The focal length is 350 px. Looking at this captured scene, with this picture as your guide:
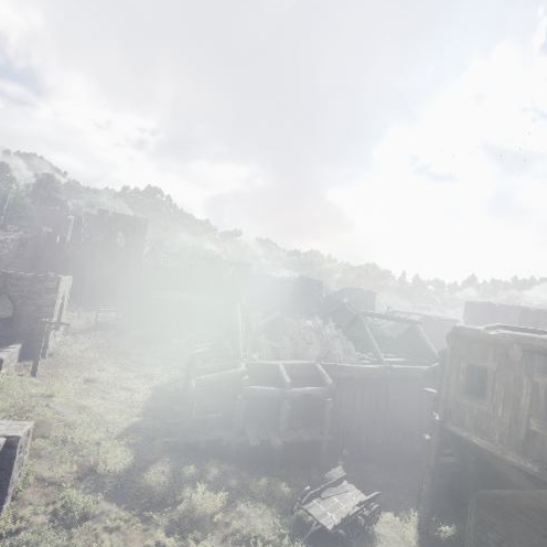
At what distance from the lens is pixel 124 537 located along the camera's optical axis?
11.7 metres

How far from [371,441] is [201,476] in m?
10.8

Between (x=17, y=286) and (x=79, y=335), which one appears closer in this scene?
(x=17, y=286)

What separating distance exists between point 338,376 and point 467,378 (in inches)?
430

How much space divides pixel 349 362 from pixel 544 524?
12677 mm

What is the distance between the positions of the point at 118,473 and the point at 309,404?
397 inches

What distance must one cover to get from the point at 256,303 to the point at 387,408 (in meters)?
41.5

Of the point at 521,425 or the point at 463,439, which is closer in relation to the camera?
the point at 521,425

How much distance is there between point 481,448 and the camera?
9.67 meters

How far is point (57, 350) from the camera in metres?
28.0

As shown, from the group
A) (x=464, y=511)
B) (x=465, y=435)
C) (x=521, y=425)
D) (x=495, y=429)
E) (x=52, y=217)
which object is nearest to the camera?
(x=521, y=425)

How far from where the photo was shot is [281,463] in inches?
702

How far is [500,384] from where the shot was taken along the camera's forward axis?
9.53 metres

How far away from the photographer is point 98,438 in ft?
52.8

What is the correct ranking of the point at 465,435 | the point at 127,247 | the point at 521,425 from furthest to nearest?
the point at 127,247
the point at 465,435
the point at 521,425

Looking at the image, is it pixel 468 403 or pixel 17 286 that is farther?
pixel 17 286

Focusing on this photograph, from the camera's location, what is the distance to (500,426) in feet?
30.4

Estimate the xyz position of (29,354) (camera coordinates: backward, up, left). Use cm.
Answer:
(-2587, -552, 1653)

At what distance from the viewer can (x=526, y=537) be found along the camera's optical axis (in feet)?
33.1

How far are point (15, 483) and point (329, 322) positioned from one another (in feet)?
58.8

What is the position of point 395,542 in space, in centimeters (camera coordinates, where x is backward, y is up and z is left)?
(-1331, -1010, -464)

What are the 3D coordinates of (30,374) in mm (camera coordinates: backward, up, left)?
(-21740, -5765, 13800)

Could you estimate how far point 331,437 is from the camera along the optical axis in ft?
60.2
